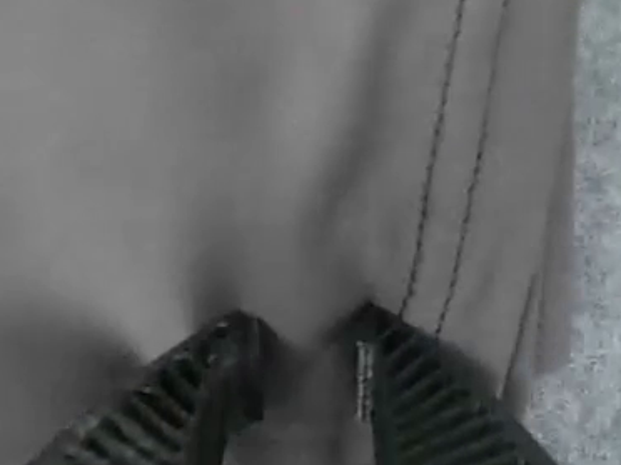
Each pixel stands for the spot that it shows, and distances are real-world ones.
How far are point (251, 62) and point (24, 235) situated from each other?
50 mm

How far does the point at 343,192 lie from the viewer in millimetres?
136

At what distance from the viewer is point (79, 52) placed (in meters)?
0.13

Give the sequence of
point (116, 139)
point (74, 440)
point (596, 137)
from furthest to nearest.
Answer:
point (596, 137), point (116, 139), point (74, 440)

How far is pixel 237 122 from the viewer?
5.22 inches

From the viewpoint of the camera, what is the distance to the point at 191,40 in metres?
0.13

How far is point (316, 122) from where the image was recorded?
0.13 m

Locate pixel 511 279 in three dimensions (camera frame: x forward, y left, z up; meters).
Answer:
(0.144, -0.038, -0.009)

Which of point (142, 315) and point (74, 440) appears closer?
point (74, 440)

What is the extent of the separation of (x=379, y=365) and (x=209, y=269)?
37mm

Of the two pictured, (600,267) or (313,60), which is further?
(600,267)

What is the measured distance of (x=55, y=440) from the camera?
9.9cm

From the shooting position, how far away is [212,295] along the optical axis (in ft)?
0.45

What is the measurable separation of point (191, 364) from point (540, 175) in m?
0.07

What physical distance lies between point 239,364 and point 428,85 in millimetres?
59

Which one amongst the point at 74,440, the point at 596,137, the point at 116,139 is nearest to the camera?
the point at 74,440

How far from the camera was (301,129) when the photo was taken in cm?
13.3

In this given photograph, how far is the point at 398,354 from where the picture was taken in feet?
0.39

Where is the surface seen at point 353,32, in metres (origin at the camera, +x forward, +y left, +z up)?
(0.132, -0.007, 0.035)

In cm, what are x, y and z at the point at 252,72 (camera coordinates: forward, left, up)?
(13.2, 1.0, 2.8)

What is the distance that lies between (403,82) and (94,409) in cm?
7.5

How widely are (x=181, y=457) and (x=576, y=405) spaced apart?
0.10 m

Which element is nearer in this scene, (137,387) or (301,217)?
(137,387)
